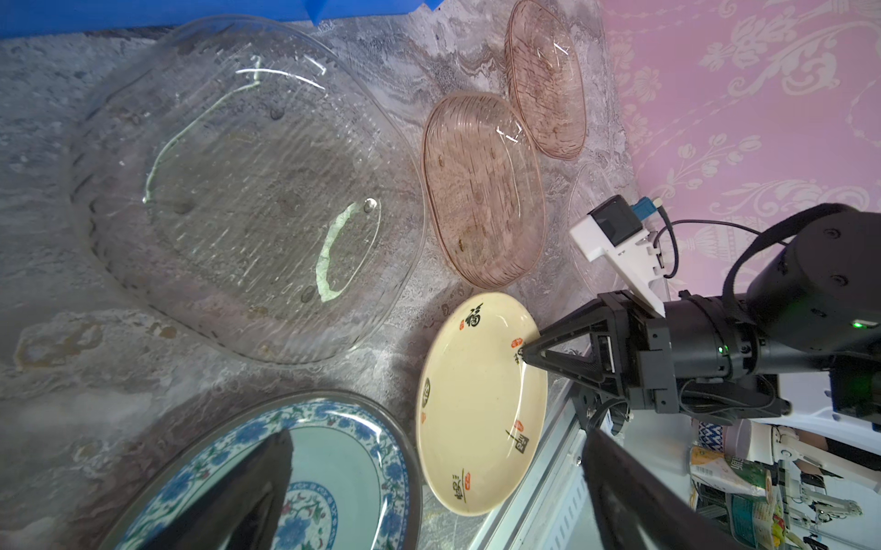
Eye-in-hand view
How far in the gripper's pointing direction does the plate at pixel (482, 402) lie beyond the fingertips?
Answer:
~5 in.
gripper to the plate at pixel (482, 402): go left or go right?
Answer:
Right.
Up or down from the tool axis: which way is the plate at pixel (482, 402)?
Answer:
Down.
